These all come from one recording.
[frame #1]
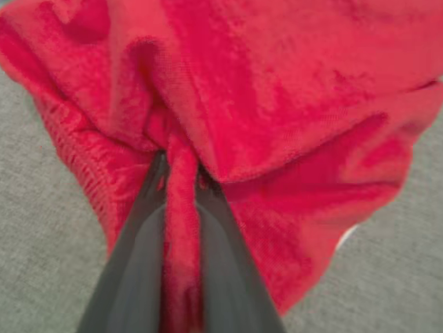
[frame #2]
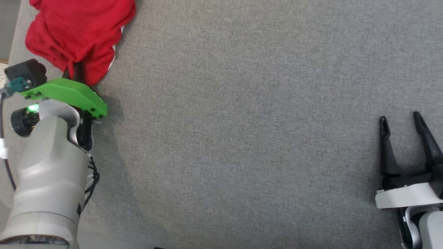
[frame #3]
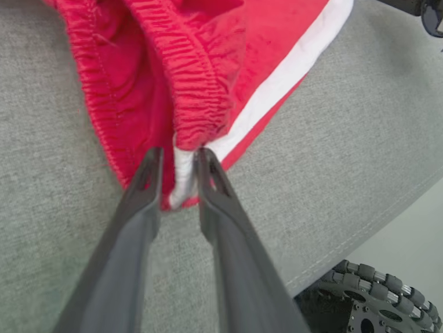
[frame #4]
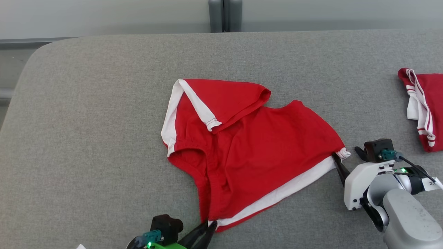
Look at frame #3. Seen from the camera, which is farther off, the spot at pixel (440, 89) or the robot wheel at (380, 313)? the robot wheel at (380, 313)
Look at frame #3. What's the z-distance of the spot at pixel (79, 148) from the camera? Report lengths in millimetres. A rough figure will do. 103mm
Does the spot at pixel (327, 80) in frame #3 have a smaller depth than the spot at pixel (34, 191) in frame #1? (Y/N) N
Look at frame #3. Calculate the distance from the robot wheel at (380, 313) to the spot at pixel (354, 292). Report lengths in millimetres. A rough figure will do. 41mm
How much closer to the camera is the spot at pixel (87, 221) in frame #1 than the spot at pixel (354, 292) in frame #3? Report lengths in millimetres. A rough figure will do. 346mm
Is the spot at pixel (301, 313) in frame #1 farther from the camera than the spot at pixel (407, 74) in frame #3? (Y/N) N
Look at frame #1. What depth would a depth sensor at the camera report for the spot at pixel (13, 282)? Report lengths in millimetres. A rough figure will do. 90mm
